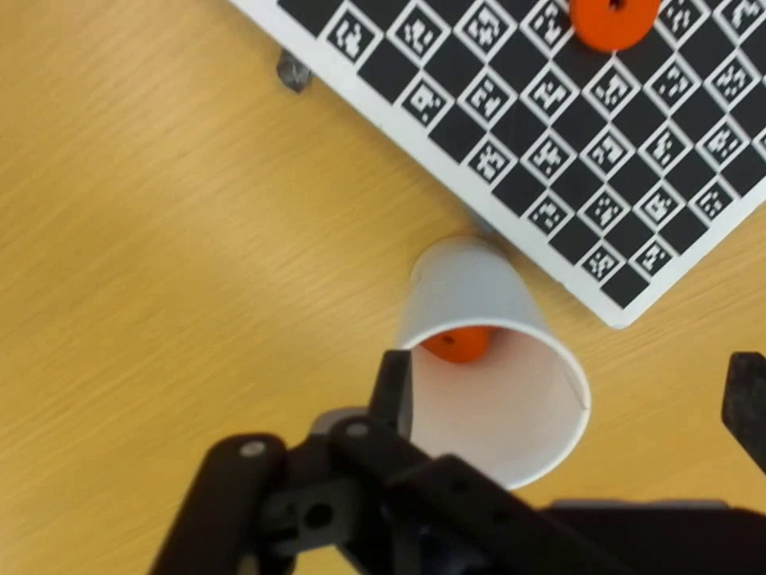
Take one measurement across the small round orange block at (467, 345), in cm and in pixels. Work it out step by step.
Actual size ≈ 3.5 cm
Edge pixels: (427, 351), (489, 342)
Size in pixels = √((489 - 427)² + (351 - 342)²) = 63 px
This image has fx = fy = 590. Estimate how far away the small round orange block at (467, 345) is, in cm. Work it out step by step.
Depth = focal length · actual size / size in pixels = 590 · 3.5 / 63 = 32.8 cm
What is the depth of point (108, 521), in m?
0.403
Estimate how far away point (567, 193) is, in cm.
28.4
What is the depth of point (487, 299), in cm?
22.9
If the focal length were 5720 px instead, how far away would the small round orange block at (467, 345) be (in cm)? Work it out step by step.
Depth = focal length · actual size / size in pixels = 5720 · 3.5 / 63 = 317.8 cm
